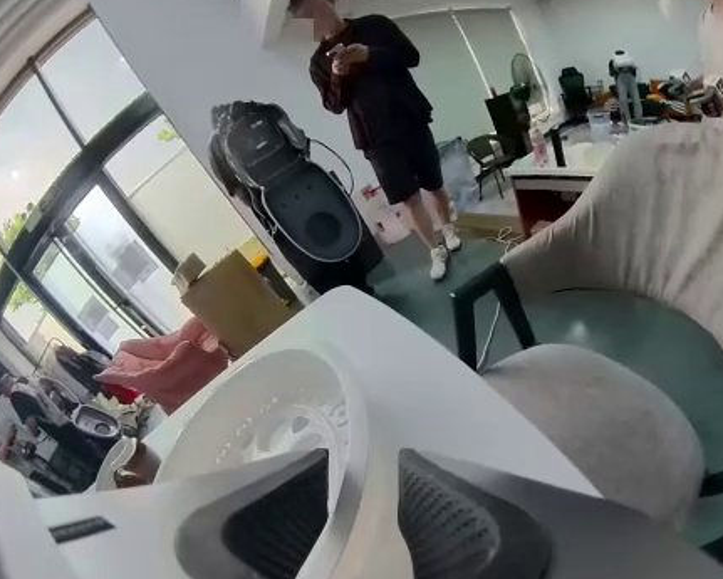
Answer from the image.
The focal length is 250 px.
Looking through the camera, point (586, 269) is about 0.35 metres away.
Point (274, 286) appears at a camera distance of 2.47 metres.
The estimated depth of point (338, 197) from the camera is 1.13 metres.
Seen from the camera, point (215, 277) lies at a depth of 1.58 metres.
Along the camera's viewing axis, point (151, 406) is 2.49 metres out.
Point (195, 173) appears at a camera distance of 2.36 metres.
